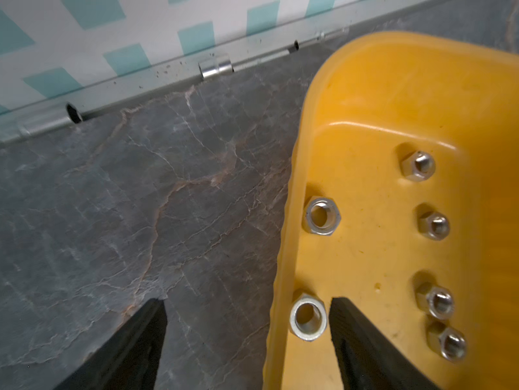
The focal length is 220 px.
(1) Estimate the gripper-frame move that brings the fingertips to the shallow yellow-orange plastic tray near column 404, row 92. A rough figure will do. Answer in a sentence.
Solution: It's 0.10 m to the right, 0.08 m up and 0.09 m forward in the gripper's frame.
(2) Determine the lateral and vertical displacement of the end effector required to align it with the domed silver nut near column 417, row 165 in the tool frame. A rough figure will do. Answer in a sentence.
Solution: It's 0.13 m to the right and 0.03 m up in the gripper's frame.
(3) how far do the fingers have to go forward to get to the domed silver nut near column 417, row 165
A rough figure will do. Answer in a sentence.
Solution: Counting only the direction the gripper points, the domed silver nut near column 417, row 165 is ahead of the jaw tips by 0.09 m.
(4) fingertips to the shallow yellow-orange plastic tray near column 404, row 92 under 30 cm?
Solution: Yes.
